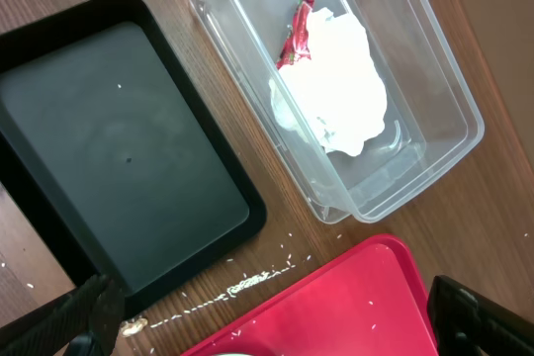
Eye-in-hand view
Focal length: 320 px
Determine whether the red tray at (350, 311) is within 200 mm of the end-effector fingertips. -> No
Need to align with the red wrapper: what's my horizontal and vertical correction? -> 24 mm to the right, 43 mm up
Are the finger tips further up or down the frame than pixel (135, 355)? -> Up
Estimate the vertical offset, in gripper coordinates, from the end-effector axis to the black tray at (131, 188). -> 83 mm down
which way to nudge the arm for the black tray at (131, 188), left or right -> Left
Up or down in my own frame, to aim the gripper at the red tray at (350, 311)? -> Down
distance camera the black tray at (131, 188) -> 332 mm
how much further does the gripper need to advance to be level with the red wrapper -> 317 mm
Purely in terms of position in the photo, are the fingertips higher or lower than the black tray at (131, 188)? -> Lower
